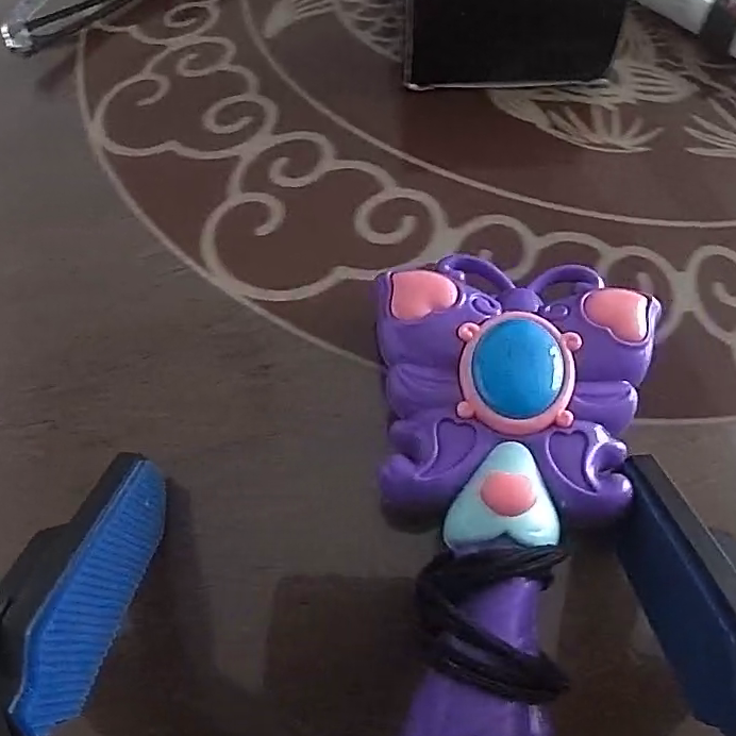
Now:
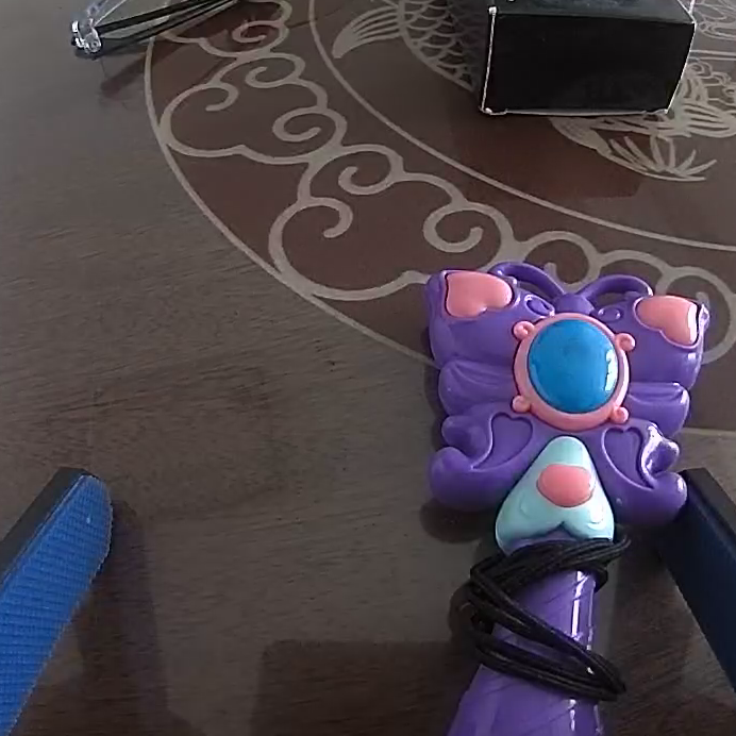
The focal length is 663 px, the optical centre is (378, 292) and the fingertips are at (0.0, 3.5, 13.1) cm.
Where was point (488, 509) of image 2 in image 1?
[436, 511]
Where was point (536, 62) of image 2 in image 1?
[462, 37]
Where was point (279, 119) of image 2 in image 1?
[210, 110]
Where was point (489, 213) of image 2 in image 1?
[422, 199]
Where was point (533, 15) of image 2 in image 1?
out of view
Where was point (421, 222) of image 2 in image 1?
[353, 213]
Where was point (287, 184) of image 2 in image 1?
[218, 180]
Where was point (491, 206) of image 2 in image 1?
[424, 192]
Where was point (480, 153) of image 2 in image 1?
[413, 133]
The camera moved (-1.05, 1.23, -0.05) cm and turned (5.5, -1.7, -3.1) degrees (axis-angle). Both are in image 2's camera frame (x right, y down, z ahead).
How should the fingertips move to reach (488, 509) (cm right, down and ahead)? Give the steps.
In image 1: (436, 511)
Lens distortion: small
With the camera's turn undone = (436, 511) rotated by (-5.5, 1.7, 3.1) degrees = (444, 588)
Disparity in y = 588 - 509 = 79 px
Pixels from centre = 588 - 292 = 296 px
Depth = (focal length × move down - pixels from centre × move ahead) / disparity = (663 × 1.23 - 296 × (-0.05)) / 79 = (815.49 - (-14.8)) / 79 = 830.29 / 79 = 10.5 cm
Right of the camera ≈ 1.8 cm
Down from the camera ≈ 3.6 cm
Offset = (right, down, depth) - fingertips = (1.8, 3.6, 10.5) - (0.0, 3.5, 13.1) = (1.8, 0.1, -2.6) cm
Between the fingers? maybe
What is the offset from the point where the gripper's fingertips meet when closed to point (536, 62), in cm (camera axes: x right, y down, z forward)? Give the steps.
In image 1: (462, 37)
Lens distortion: large, but it mostly cancels out here
With the camera's turn undone = (462, 37) rotated by (-5.5, 1.7, 3.1) degrees = (491, 112)
Disparity in y = 112 - 62 = 50 px
Pixels from centre = 112 - 292 = -180 px
Depth = (focal length × move down - pixels from centre × move ahead) / disparity = (663 × 1.23 - (-180) × (-0.05)) / 50 = (815.49 - 9) / 50 = 806.49 / 50 = 16.1 cm
Right of the camera ≈ 4.1 cm
Down from the camera ≈ -6.0 cm
Offset = (right, down, depth) - fingertips = (4.1, -6.0, 16.1) - (0.0, 3.5, 13.1) = (4.1, -9.5, 3.0) cm
Between the fingers? no
